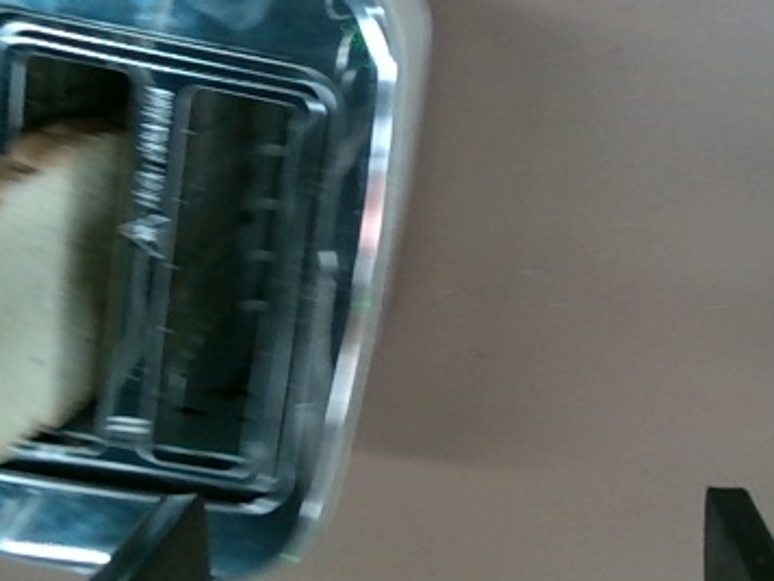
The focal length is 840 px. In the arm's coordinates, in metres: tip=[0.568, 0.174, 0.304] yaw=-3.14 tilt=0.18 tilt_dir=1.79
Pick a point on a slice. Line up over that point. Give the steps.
Slice: pixel (9, 276)
Where the gripper would land: (472, 159)
Gap right in the picture ≈ -0.139 m
Gap up in the picture ≈ 0.015 m (measured in the arm's xy plane; from this camera angle, the point appears below the landing spot)
Picture right, in the arm's axes = (cos(yaw), sin(yaw)) = (cos(-3.14), sin(-3.14)) = (-1.000, -0.002)
Picture up, in the arm's axes = (-sin(yaw), cos(yaw)) = (0.002, -1.000)
Move = gap right × picture right + gap up × picture up = -0.139 × (-1.000, -0.002) + 0.015 × (0.002, -1.000) = (0.139, -0.015) m
New position = tip + move = (0.568, 0.174) + (0.139, -0.015) = (0.707, 0.159) m
Length of the move = √(0.139² + (-0.015)²) = 0.140 m
Lined up before moving (within 0.02 m)? 0.140 ≥ 0.02, so no
